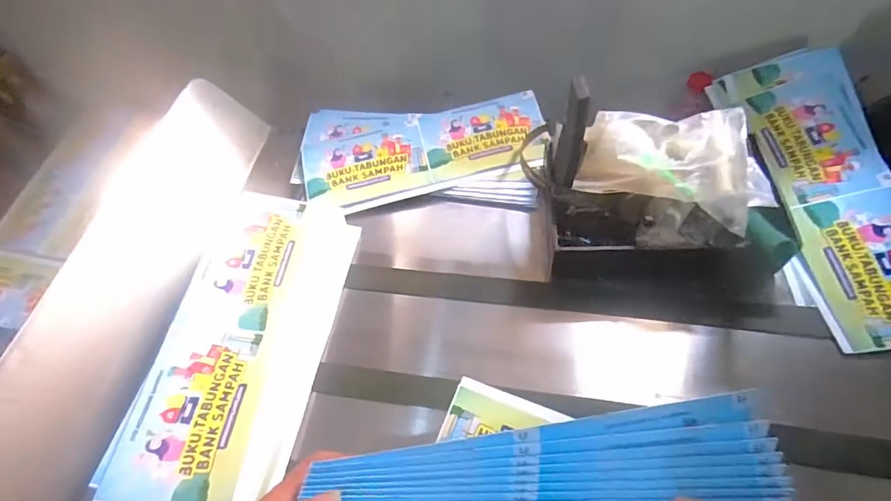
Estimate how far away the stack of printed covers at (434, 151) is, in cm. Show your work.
Edge pixels: (300, 145), (544, 122)
Real size: about 30.8 cm
Size in pixels = sqrt((544 - 300)^2 + (145 - 122)^2) = 245 px
Focal length: about 480 px
Depth = focal length * real size / size in pixels = 480 * 30.8 / 245 = 60.3 cm
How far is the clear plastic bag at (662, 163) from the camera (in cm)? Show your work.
Edge pixels: (584, 137), (771, 191)
Real size: about 20.1 cm
Size in pixels = sqrt((771 - 584)^2 + (191 - 137)^2) = 195 px
Depth = focal length * real size / size in pixels = 480 * 20.1 / 195 = 49.5 cm
